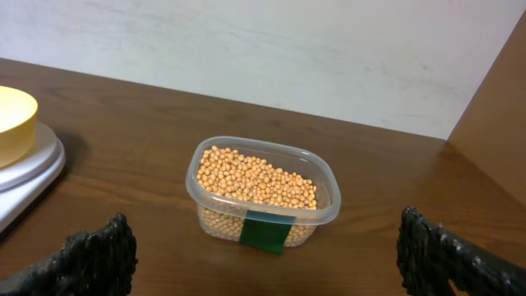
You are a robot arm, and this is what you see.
To avoid the white scale @ (29, 173), does the gripper go right or left? -> Right
Should the robot move its gripper left or right to line up with the pale yellow bowl @ (19, 106)? -> Left
Toward the white scale @ (29, 173), does the pale yellow bowl @ (19, 106) need to move up or down in the image? -> Down
